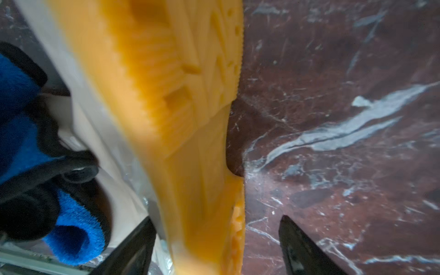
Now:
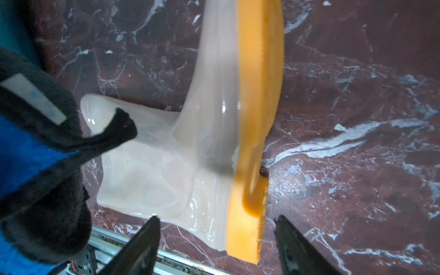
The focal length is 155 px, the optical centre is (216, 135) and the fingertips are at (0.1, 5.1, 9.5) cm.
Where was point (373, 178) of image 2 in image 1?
[408, 170]
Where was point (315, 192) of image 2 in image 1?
[325, 195]
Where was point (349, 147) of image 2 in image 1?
[375, 129]
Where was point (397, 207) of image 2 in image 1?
[438, 204]
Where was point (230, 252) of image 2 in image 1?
out of view
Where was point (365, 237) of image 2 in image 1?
[392, 243]
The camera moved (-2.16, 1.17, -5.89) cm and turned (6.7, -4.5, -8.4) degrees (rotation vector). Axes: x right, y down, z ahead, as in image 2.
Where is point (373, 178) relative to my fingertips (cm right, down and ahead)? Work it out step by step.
Same point in image 1: (408, 170)
Lens distortion: small
Without the rotation = (408, 170) rotated by (-6.7, 4.5, 8.4) degrees = (443, 229)
Parallax in x = 443 - 373 = 70 px
Pixels from centre = 443 - 216 = 227 px
Depth = (focal length * move right - pixels from centre * move ahead) / parallax = (155 * (-2.16) - 227 * (-5.89)) / 70 = (-334.8 - (-1337.03)) / 70 = 1002.23 / 70 = 14.3 cm
Right of the camera: about 14.5 cm
Down from the camera: about 3.7 cm
Offset = (right, down, depth) - fingertips = (14.5, 3.7, 14.3) - (0.1, 5.1, 9.5) = (14.4, -1.4, 4.8) cm
Would the fingertips close on that exact spot? no
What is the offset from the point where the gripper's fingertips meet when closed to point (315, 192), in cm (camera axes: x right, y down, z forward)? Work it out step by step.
Same point in image 1: (325, 195)
Lens distortion: small
Without the rotation = (325, 195) rotated by (-6.7, 4.5, 8.4) degrees = (339, 240)
Parallax in y = 240 - 192 = 48 px
Pixels from centre = 240 - 135 = 105 px
Depth = (focal length * move down - pixels from centre * move ahead) / parallax = (155 * 1.17 - 105 * (-5.89)) / 48 = (181.35 - (-618.45)) / 48 = 799.8 / 48 = 16.7 cm
Right of the camera: about 10.8 cm
Down from the camera: about 5.7 cm
Offset = (right, down, depth) - fingertips = (10.8, 5.7, 16.7) - (0.1, 5.1, 9.5) = (10.7, 0.6, 7.2) cm
Would the fingertips close on that exact spot? no
